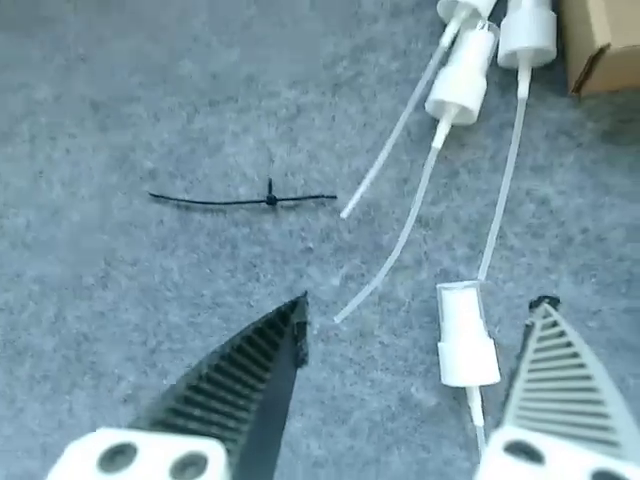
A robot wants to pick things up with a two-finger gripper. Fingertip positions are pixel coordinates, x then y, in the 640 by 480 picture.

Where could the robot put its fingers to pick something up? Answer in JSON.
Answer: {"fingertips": [[409, 335], [516, 323]]}

